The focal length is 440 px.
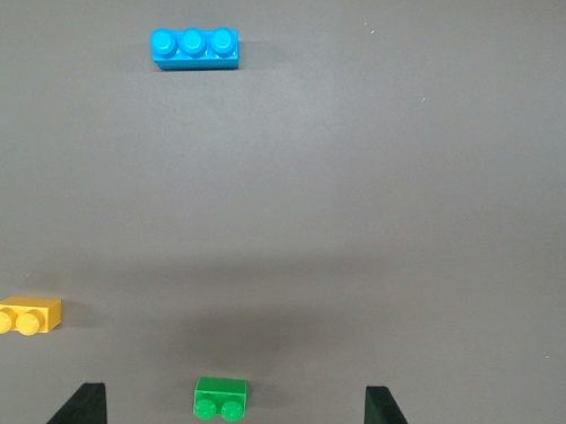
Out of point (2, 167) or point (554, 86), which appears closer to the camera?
point (2, 167)

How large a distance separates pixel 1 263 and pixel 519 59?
26.73 inches

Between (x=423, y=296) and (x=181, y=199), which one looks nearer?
(x=181, y=199)

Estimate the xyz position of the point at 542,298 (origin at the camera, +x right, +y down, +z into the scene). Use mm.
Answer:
(339, 113, 578)

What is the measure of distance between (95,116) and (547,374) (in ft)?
2.199

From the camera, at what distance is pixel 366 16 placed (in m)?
0.526

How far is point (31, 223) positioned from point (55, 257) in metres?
0.050

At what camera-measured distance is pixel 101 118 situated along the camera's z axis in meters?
0.513

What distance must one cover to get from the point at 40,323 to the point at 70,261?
8.0cm

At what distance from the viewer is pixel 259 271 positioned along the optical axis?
0.545 meters

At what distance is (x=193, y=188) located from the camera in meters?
0.530

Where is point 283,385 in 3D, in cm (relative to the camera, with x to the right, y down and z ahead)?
(0.0, 22.7, 56.3)

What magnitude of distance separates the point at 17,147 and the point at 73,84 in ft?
0.334

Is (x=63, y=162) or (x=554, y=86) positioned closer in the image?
(x=63, y=162)

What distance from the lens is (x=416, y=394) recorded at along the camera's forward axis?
22.75 inches

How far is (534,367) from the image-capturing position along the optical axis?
23.10 inches

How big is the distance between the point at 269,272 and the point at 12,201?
12.73 inches

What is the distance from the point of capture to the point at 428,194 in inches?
21.75

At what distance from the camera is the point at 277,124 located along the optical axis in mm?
530

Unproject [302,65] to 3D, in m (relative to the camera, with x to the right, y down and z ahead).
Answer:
(0.022, -0.173, 0.526)

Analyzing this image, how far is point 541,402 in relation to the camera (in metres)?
0.593
